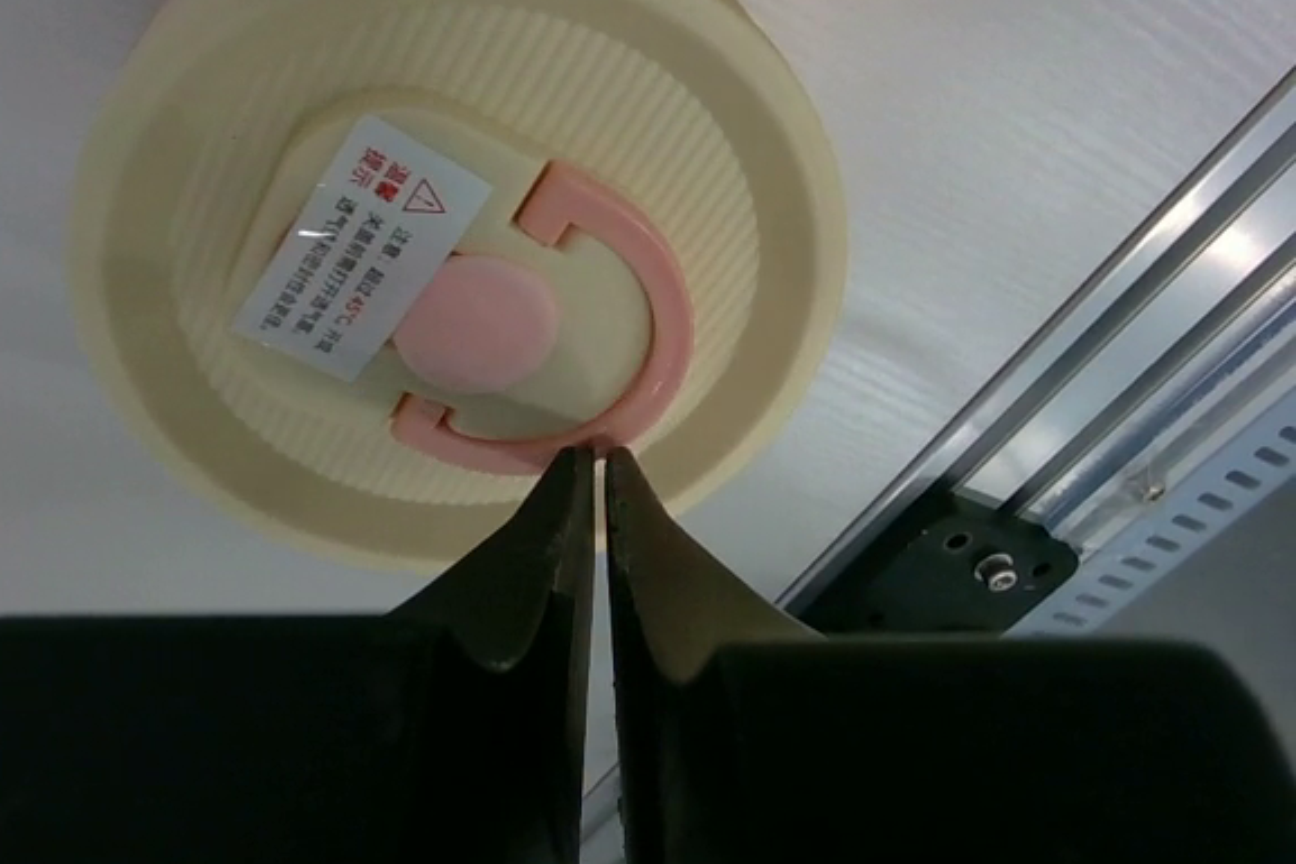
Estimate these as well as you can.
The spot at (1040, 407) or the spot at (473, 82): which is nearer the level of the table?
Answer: spot at (1040, 407)
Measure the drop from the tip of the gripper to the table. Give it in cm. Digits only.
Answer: 6.6
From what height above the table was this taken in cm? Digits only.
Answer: 17.1
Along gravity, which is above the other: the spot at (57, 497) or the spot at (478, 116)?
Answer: spot at (478, 116)
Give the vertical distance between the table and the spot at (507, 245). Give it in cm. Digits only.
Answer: 6.2
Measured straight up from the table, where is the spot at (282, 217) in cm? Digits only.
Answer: 6.1
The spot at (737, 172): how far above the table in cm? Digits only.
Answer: 6.2
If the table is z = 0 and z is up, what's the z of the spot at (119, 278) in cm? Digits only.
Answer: 6.1
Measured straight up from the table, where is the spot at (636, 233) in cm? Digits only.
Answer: 6.3
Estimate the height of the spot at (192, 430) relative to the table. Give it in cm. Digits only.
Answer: 6.1
